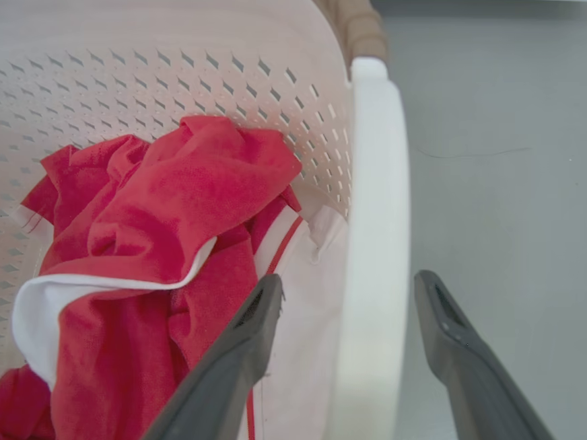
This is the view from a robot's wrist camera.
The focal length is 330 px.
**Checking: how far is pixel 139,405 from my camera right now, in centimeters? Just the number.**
15.1

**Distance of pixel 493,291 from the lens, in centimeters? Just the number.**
18.4

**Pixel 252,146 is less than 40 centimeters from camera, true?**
yes

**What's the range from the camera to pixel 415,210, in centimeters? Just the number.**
20.8

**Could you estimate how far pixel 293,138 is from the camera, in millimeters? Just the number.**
169

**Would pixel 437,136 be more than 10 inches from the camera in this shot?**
no

